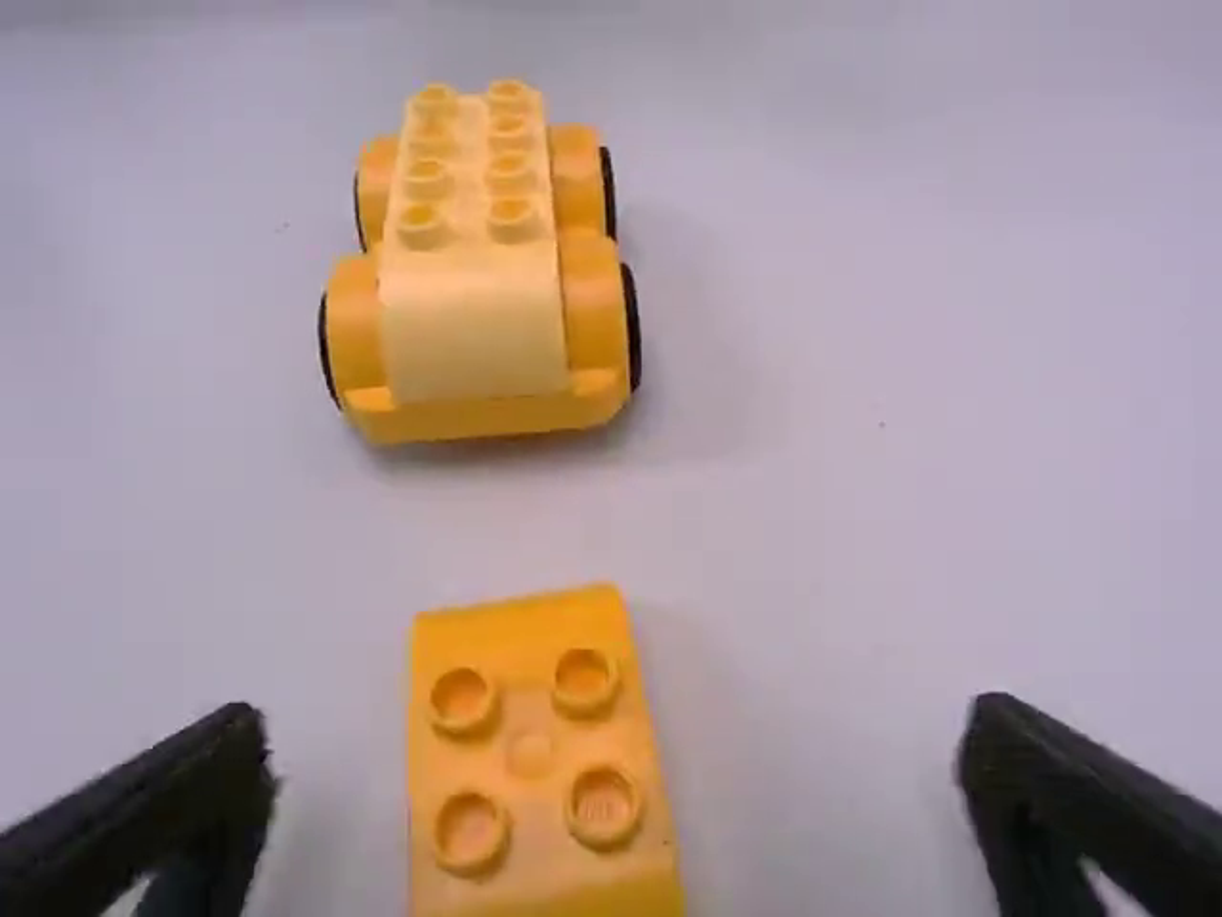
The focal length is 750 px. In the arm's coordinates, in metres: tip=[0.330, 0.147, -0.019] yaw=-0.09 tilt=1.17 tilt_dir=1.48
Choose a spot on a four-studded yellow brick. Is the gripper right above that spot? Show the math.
Four-studded yellow brick: at (545, 767)
Spot straight below the gripper: (618, 743)
Error right in the picture ≈ -0.009 m
Error up in the picture ≈ -0.003 m
Picture right, in the arm's axes = (cos(yaw), sin(yaw)) = (cos(-0.09), sin(-0.09)) = (0.996, -0.090)
Picture up, in the arm's axes = (-sin(yaw), cos(yaw)) = (0.090, 0.996)
Move = error right · picture right + error up · picture up = -0.009 · (0.996, -0.090) + (-0.003) · (0.090, 0.996) = (-0.009, -0.002) m
Goal = tip + move = (0.330, 0.147) + (-0.009, -0.002) = (0.321, 0.145) m
Distance to move = √((-0.009)² + (-0.002)²) = 0.009 m
Lined up (within 0.02 m)? 0.009 < 0.02, so yes
